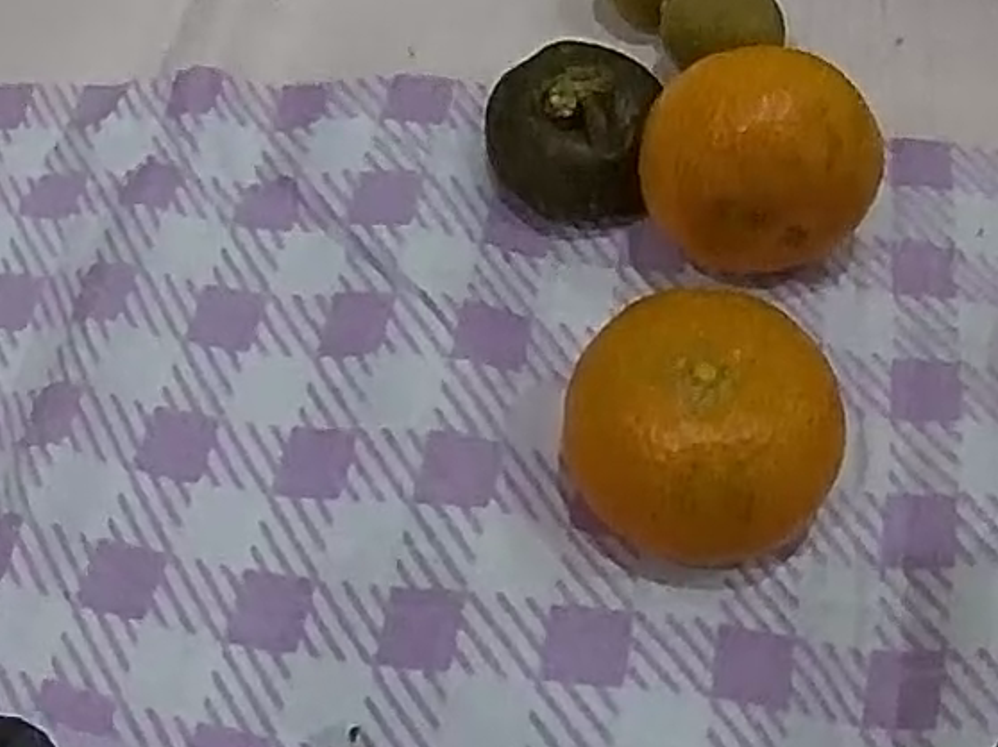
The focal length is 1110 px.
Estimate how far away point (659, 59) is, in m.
0.23
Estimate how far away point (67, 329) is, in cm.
20.2
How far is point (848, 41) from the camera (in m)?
0.23
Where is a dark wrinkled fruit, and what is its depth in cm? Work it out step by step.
Position in the image: (566, 131)
Opposite edges: (555, 223), (581, 42)
Apparent span = sqrt((581 - 555)^2 + (223 - 42)^2) = 183 px
True span ≈ 3.6 cm
Distance = focal length * true span / apparent span = 1110 * 3.6 / 183 = 21.8 cm
